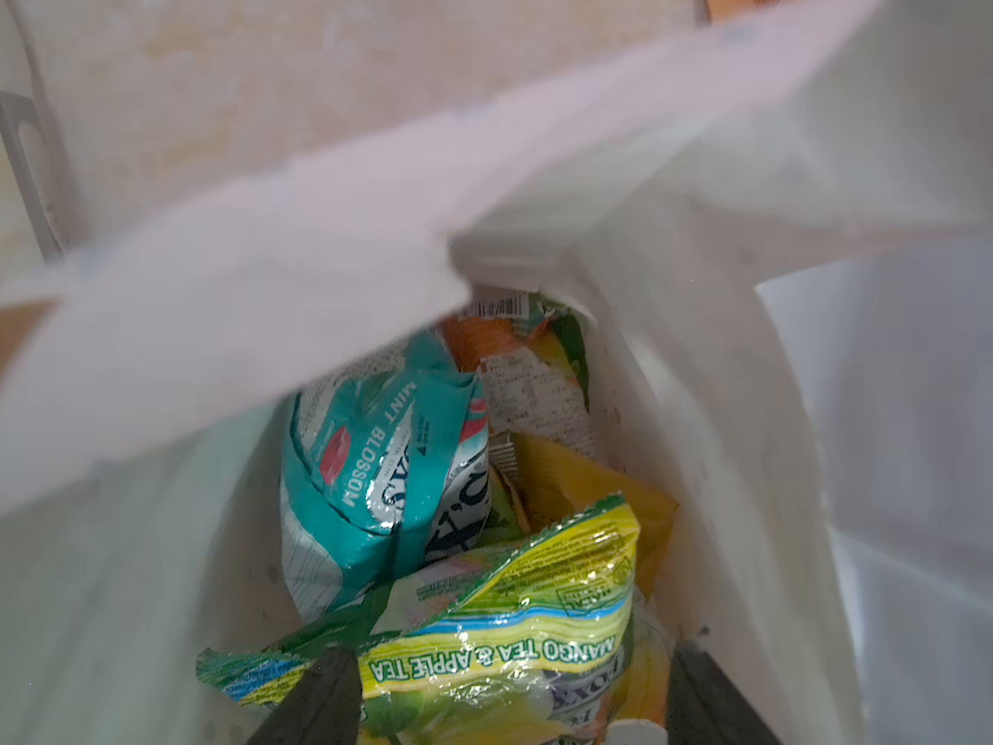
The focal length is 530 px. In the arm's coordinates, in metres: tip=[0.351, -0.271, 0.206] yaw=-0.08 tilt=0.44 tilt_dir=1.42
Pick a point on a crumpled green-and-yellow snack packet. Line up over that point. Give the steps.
Crumpled green-and-yellow snack packet: at (503, 664)
Spot straight below the gripper: (496, 580)
Error right in the image: about 0.003 m
Error up in the image: about -0.024 m
Image right, in the arm's axes = (cos(yaw), sin(yaw)) = (cos(-0.08), sin(-0.08)) = (0.997, -0.080)
Image up, in the arm's axes = (-sin(yaw), cos(yaw)) = (0.080, 0.997)
Move = error right * image right + error up * image up = 0.003 * (0.997, -0.080) + (-0.024) * (0.080, 0.997) = (0.001, -0.024) m
New position = tip + move = (0.351, -0.271) + (0.001, -0.024) = (0.352, -0.295) m
Distance to move = sqrt(0.001^2 + (-0.024)^2) = 0.024 m
Lined up before moving (within 0.02 m)? 0.024 >= 0.02, so no
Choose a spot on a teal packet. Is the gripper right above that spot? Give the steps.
Teal packet: at (372, 465)
Spot straight below the gripper: (496, 580)
Error right in the image: about -0.035 m
Error up in the image: about 0.025 m
Image right, in the arm's axes = (cos(yaw), sin(yaw)) = (cos(-0.08), sin(-0.08)) = (0.997, -0.080)
Image up, in the arm's axes = (-sin(yaw), cos(yaw)) = (0.080, 0.997)
Move = error right * image right + error up * image up = -0.035 * (0.997, -0.080) + 0.025 * (0.080, 0.997) = (-0.033, 0.028) m
New position = tip + move = (0.351, -0.271) + (-0.033, 0.028) = (0.318, -0.243) m
Distance to move = sqrt((-0.033)^2 + 0.028^2) = 0.043 m
Lined up (within 0.02 m)? 0.043 >= 0.02, so no
